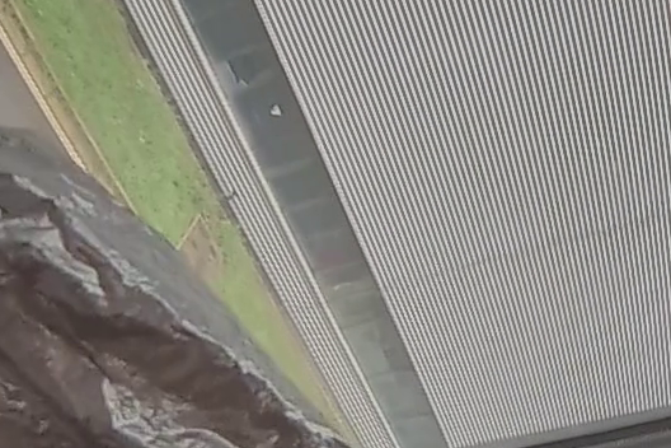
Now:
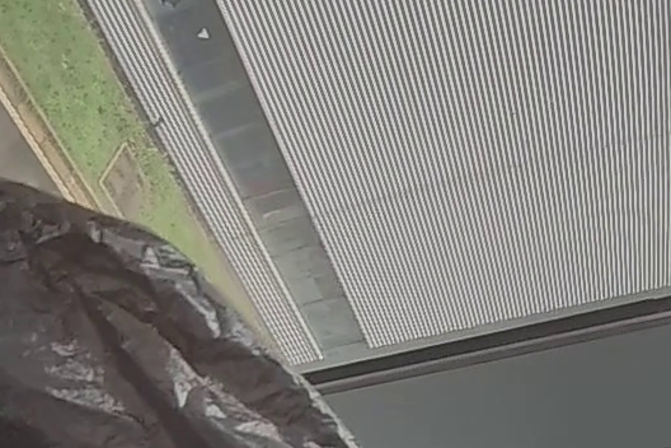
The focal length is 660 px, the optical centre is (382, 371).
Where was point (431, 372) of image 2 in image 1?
[500, 447]
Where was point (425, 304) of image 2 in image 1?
[494, 379]
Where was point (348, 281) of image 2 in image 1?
[418, 357]
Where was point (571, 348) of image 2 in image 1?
[642, 422]
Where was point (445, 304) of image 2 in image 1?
[515, 379]
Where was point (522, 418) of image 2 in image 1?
out of view
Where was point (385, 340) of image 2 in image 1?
[454, 415]
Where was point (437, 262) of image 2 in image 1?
[507, 337]
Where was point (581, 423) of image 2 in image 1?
out of view
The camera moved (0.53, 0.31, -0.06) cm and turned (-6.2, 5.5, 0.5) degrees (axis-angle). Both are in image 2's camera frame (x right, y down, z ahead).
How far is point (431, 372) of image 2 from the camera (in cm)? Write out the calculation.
Match in image 1: (500, 447)
Lens distortion: small
With the camera's turn undone = (500, 447) rotated by (6.2, -5.5, -0.5) degrees = (435, 374)
Shift in x = 435 - 431 = 4 px, too small to triangulate
Depth ≈ 64.7 cm
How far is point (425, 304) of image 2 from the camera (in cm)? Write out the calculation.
Match in image 1: (494, 379)
Lens distortion: small
With the camera's turn undone = (494, 379) rotated by (6.2, -5.5, -0.5) degrees = (430, 307)
Shift in x = 430 - 425 = 5 px, too small to triangulate
Depth ≈ 60.6 cm
